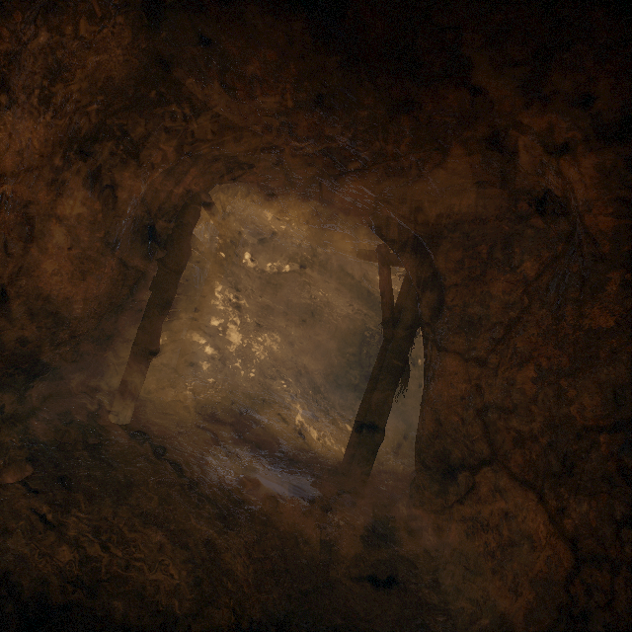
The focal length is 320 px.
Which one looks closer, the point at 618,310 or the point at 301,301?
the point at 618,310

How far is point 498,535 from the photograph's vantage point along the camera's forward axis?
3127mm

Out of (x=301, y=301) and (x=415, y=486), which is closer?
(x=415, y=486)

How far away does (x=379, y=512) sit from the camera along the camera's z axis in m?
5.03

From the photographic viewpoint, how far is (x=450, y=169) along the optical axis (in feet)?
11.2

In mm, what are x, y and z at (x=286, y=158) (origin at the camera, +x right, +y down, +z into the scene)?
(-400, -2163, 4340)

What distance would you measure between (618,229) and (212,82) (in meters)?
3.86

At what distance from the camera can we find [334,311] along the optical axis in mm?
10484

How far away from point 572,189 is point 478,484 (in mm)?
3175

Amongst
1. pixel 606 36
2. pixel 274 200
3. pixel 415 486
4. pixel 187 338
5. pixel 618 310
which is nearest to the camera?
pixel 606 36

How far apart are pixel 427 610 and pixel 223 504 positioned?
8.13 feet

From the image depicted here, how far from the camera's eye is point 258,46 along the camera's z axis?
268 cm

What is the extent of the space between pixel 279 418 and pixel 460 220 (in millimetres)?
5580

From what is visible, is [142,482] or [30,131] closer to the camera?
[30,131]

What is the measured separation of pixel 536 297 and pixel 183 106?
438 centimetres

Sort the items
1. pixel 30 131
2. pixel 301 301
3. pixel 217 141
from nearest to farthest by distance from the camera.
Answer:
pixel 30 131
pixel 217 141
pixel 301 301

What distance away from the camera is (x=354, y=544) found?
3.77m

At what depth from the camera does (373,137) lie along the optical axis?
3.28m

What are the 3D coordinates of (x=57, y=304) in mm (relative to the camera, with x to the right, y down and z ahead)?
(-3144, -138, 3848)

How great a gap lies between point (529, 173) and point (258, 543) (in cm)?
475

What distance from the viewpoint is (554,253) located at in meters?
3.26

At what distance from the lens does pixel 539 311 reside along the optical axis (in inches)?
125

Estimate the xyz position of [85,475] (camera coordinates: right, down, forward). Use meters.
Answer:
(-2.58, 1.78, 3.53)
